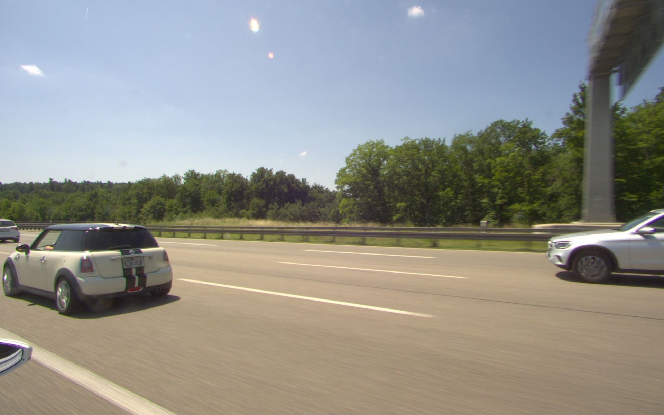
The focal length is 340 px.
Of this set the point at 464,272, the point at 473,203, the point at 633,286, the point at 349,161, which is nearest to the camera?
the point at 633,286

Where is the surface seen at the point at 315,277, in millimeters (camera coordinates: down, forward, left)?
(1537, 8485, 420)

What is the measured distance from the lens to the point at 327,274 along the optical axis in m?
9.04

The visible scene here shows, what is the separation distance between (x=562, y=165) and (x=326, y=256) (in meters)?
45.6

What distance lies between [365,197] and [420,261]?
170 ft

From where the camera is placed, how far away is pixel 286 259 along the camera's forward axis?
40.6ft

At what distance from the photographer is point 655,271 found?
7.03 metres

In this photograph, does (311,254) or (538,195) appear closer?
(311,254)

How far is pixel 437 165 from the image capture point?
172ft

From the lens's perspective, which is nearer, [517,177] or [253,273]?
[253,273]

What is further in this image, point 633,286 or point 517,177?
point 517,177

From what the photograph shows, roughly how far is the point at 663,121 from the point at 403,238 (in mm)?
42158

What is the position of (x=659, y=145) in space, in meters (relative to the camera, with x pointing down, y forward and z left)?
(-7.20, 37.37, -35.98)

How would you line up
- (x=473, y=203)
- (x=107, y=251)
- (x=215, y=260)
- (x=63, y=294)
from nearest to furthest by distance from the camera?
(x=107, y=251) < (x=63, y=294) < (x=215, y=260) < (x=473, y=203)

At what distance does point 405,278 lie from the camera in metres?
8.38

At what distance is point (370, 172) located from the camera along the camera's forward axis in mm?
63340

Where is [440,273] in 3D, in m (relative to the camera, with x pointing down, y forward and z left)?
(1.55, 9.17, -2.91)

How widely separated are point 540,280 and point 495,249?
7.49 meters

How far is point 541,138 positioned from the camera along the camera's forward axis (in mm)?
49273

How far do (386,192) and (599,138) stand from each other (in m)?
52.0

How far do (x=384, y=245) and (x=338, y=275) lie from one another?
1000 centimetres

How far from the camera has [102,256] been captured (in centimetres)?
494

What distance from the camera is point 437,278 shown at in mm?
8325
